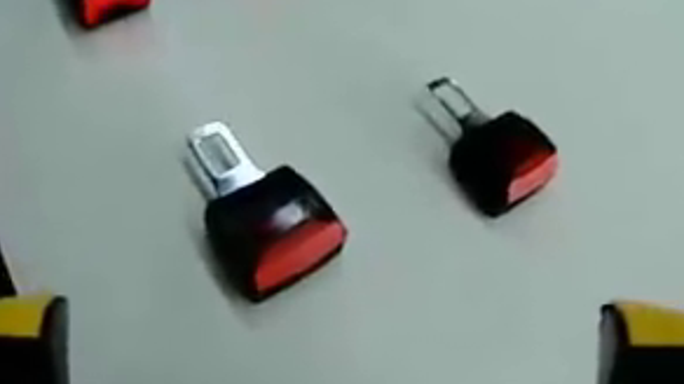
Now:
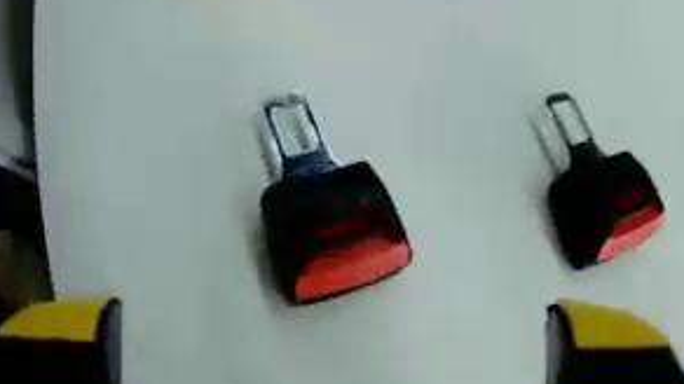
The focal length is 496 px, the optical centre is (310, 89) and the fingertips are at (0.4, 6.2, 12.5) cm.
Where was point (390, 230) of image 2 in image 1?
[322, 216]
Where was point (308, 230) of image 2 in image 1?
[252, 231]
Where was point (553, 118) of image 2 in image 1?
[437, 99]
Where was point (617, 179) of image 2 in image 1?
[507, 135]
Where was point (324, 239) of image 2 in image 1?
[268, 234]
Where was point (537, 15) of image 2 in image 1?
[406, 20]
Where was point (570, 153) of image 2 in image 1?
[459, 124]
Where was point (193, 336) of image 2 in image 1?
[173, 348]
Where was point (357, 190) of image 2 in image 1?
[285, 190]
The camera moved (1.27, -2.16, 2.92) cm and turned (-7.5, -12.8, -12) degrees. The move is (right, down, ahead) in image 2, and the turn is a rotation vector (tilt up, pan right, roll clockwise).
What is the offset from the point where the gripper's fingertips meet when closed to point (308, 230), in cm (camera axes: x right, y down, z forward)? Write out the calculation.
In image 1: (252, 231)
Lens distortion: small
Without the rotation = (252, 231) rotated by (7.5, 12.8, 12) degrees = (342, 159)
Disparity in y = 159 - 230 = -71 px
Pixels from centre = 159 - 89 = 70 px
Depth = (focal length · move down - pixels from centre · move ahead) / disparity = (496 · (-2.16) - 70 · 2.92) / (-71) = (-1071.36 - 204.4) / (-71) = -1275.76 / (-71) = 18.0 cm
Right of the camera = (x - centre x) · depth / focal length = (308 - 310) · 18.0 / 496 = -0.1 cm
Down from the camera = (y - centre y) · depth / focal length = (230 - 89) · 18.0 / 496 = 5.1 cm
Offset = (right, down, depth) - fingertips = (-0.1, 5.1, 18.0) - (0.4, 6.2, 12.5) = (-0.5, -1.1, 5.5) cm
Would closing now pinch that exact spot? no
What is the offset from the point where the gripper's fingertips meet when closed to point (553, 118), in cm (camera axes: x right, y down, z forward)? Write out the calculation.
In image 1: (437, 99)
Lens distortion: large, but it has little effect on this depth
Without the rotation = (437, 99) rotated by (7.5, 12.8, 12) degrees = (566, 73)
Disparity in y = 73 - 118 = -45 px
Pixels from centre = 73 - 89 = -16 px
Depth = (focal length · move down - pixels from centre · move ahead) / disparity = (496 · (-2.16) - (-16) · 2.92) / (-45) = (-1071.36 - (-46.72)) / (-45) = -1024.64 / (-45) = 22.8 cm
Right of the camera ≈ 12.3 cm
Down from the camera ≈ 1.4 cm
Offset = (right, down, depth) - fingertips = (12.3, 1.4, 22.8) - (0.4, 6.2, 12.5) = (11.9, -4.8, 10.3) cm
Would closing now pinch that exact spot? no
